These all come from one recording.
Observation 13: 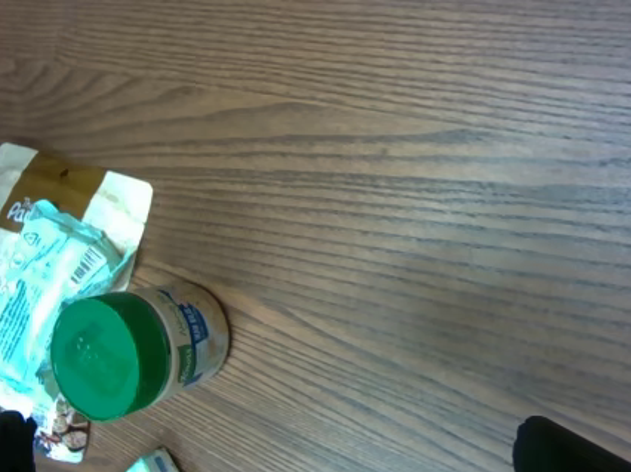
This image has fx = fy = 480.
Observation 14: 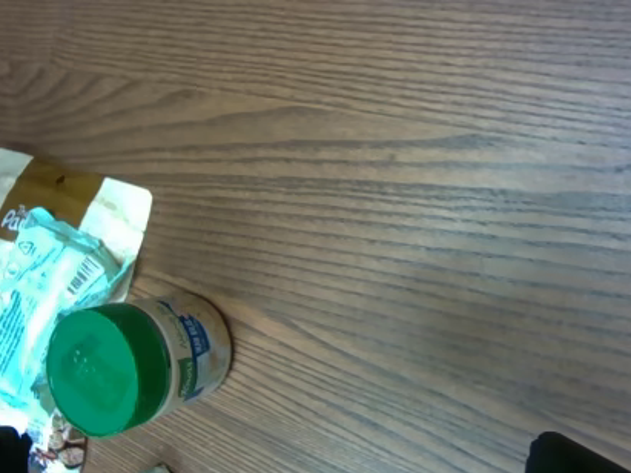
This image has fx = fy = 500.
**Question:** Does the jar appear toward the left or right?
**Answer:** left

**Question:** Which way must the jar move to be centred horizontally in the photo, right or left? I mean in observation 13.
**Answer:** right

